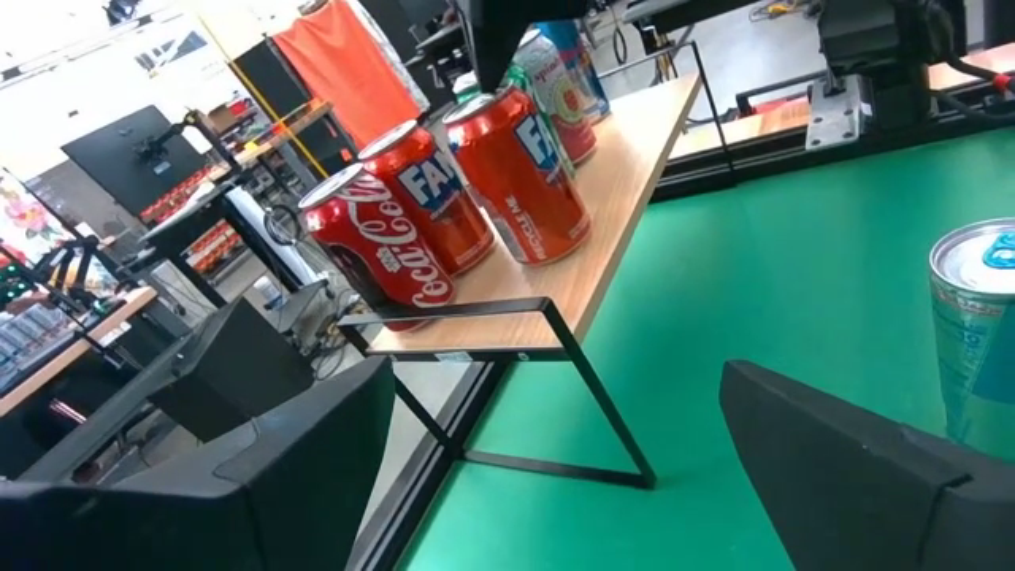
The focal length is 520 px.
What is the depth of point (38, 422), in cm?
264.0
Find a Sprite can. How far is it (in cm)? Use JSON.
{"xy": [974, 252], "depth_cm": 22.8}
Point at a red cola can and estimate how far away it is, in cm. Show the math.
Position in the image: (403, 159)
Opposite edges: (385, 134), (481, 257)
Span in the image = √((481 − 385)² + (257 − 134)²) = 156 px
True span ≈ 12.3 cm
Distance from the camera = focal length × true span ÷ span in the image = 520 × 12.3 ÷ 156 = 41.0 cm
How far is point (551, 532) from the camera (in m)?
0.38
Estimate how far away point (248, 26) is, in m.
4.83
